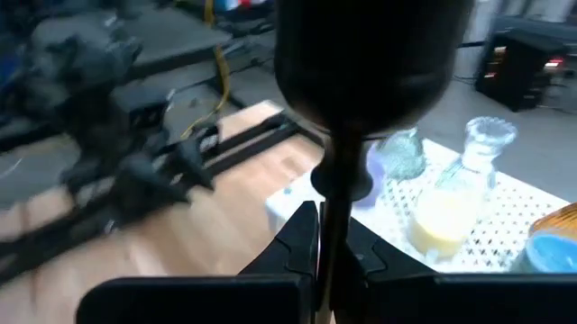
[request] what is distance of the point at x=407, y=250 to the camera
Use millimetres. Roughly is fine. Just the number.
[reply] 276
[request] In this picture, how far from the camera is the point at x=560, y=165, in millimetres? Roughly is fine. Just the number.
[reply] 1807
[request] I want the one farther from the camera, the point at x=7, y=243 or the point at x=476, y=110.
[reply] point at x=476, y=110
[request] Please estimate how far the point at x=7, y=243 lies from the point at x=476, y=110. Use millimetres. Roughly is fine. Just the number.
[reply] 2709
[request] Say the depth of the point at x=477, y=166. Use millimetres. Roughly is fine. Just the number.
[reply] 286
[request] distance the point at x=44, y=249 and the point at x=407, y=250
Use millimetres. Roughly is fine. Just the number.
[reply] 528
[request] From the camera, how far is the point at x=63, y=291, in millimetres? Roughly is fine. Just the number.
[reply] 418
[request] At what distance from the camera does the point at x=44, y=249 appear, in millimetres? Roughly is fine. Just the number.
[reply] 450
